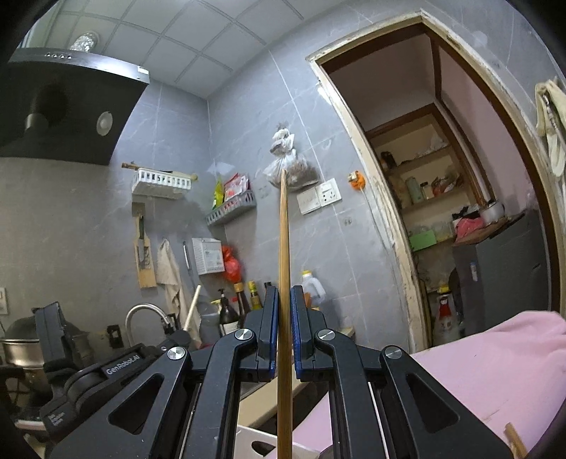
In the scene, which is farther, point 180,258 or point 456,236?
point 456,236

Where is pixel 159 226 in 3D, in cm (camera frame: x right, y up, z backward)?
(-51.5, 3.9, -82.4)

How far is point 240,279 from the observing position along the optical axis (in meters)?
1.000

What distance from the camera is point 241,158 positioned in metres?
1.069

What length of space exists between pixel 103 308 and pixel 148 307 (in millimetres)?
235

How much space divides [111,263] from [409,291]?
1.045m

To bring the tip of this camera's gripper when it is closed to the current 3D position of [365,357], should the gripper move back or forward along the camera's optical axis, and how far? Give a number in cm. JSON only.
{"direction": "back", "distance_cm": 6.4}

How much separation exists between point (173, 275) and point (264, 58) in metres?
1.306

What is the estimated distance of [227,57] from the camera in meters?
1.006

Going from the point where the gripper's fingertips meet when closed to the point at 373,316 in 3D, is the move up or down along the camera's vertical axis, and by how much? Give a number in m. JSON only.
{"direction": "down", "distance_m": 0.250}

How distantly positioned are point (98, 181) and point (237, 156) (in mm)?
714

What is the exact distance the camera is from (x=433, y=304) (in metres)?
1.420

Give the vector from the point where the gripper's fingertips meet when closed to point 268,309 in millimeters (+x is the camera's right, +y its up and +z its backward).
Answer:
(-7, 3, 34)

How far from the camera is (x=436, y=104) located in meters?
1.380

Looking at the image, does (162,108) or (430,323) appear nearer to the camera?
(162,108)

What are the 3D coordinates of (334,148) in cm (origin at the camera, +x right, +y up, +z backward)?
(20.8, 34.1, -78.0)

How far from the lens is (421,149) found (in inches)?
64.84

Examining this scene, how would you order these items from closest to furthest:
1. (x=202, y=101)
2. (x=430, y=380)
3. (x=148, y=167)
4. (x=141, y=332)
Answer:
(x=430, y=380)
(x=141, y=332)
(x=148, y=167)
(x=202, y=101)

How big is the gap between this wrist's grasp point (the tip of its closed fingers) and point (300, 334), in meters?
0.053

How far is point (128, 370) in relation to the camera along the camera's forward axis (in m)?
0.095

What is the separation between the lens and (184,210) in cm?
95.2

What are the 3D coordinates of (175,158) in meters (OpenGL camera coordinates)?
(-0.547, 0.402, -0.984)

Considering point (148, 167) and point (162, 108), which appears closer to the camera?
point (148, 167)

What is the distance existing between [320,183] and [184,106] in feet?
3.462

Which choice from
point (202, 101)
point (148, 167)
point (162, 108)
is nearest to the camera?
point (148, 167)

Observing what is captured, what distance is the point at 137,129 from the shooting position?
81.5 cm

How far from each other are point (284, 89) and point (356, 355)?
1.157 metres
